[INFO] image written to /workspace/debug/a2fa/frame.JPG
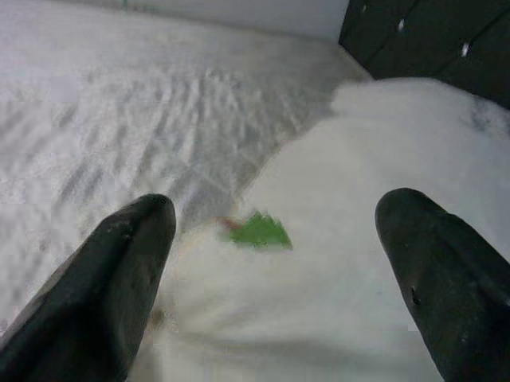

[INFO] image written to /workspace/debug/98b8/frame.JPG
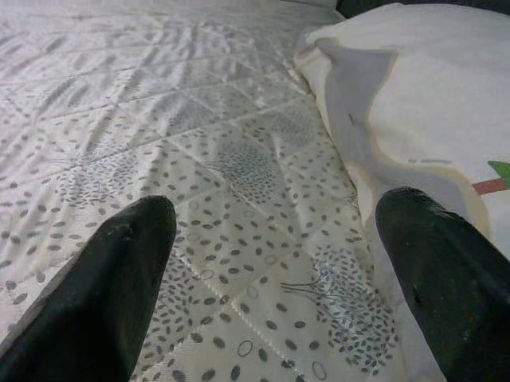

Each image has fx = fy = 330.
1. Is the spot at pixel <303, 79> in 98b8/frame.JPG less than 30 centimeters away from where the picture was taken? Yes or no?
no
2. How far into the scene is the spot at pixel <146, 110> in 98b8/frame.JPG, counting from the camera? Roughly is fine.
43 centimeters
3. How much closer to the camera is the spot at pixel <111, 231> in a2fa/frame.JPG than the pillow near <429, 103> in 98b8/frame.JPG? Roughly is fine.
21 centimeters
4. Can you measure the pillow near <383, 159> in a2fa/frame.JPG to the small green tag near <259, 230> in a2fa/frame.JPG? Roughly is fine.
12 centimeters
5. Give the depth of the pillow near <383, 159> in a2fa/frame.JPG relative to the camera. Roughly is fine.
27 centimeters
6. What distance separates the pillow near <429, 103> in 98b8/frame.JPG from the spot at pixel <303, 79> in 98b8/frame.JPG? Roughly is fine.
37 centimeters
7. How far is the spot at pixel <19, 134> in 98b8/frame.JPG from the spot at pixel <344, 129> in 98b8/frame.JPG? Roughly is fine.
36 centimeters
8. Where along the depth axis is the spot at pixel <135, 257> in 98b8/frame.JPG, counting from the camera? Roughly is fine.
7 centimeters
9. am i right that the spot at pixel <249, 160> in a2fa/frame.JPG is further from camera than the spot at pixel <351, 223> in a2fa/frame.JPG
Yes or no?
yes
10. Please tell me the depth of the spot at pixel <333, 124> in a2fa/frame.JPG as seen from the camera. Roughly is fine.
34 centimeters
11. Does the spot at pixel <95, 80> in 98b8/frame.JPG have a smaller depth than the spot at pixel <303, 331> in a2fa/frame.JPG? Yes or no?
no
